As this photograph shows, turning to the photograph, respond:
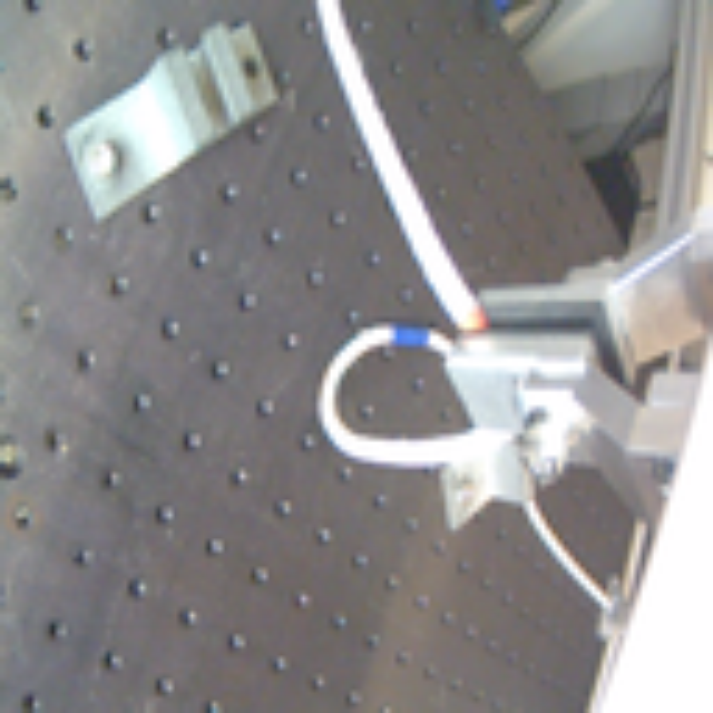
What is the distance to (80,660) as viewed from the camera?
202 millimetres

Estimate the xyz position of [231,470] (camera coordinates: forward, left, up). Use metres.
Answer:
(0.241, 0.051, -0.034)

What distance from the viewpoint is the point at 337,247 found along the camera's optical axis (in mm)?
271

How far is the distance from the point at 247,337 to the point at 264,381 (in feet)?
0.053

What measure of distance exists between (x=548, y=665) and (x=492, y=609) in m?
0.083

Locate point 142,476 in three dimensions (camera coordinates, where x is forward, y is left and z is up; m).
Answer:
(0.217, 0.081, -0.033)

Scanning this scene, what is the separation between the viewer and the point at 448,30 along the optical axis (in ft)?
1.031

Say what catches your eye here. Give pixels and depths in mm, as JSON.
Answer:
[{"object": "clip", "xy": [498, 465], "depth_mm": 285}]

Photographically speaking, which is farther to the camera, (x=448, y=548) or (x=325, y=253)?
(x=448, y=548)

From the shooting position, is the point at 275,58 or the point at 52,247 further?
the point at 275,58

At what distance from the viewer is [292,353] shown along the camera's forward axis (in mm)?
258

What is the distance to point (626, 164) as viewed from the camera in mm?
1064

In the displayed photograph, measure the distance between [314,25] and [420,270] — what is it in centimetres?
10.7

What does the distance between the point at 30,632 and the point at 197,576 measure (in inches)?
2.75

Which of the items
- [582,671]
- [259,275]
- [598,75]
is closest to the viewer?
[259,275]

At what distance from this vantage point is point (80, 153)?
197 mm

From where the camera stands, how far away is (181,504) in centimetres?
22.7

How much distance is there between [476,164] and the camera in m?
0.329
